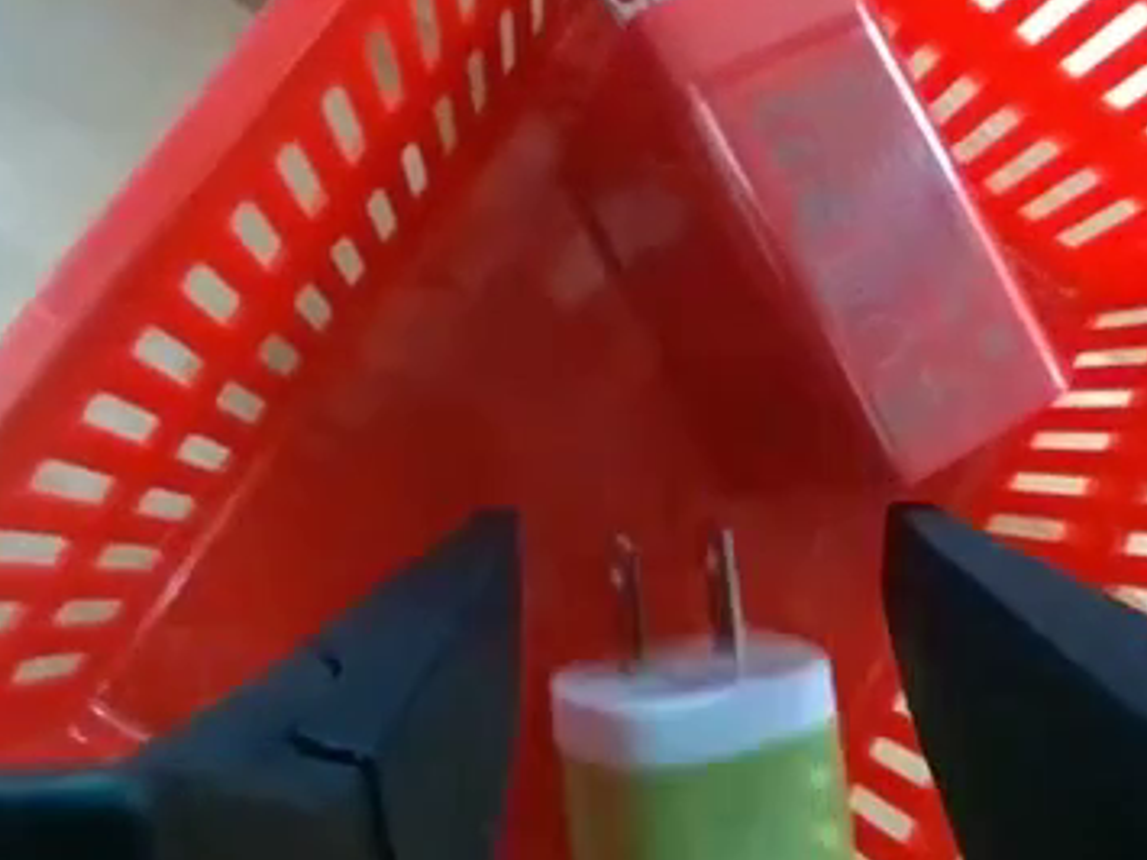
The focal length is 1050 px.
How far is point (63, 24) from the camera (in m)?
0.139
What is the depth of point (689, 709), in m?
0.111
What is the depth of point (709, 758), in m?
0.110
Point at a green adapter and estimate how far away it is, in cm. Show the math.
Position in the image: (689, 771)
Edge pixels: (564, 762), (837, 735)
Span in pixels = √((837 − 564)² + (762 − 735)²) = 274 px
True span ≈ 3.1 cm
Distance from the camera = focal length × true span / span in pixels = 1050 × 3.1 / 274 = 11.9 cm
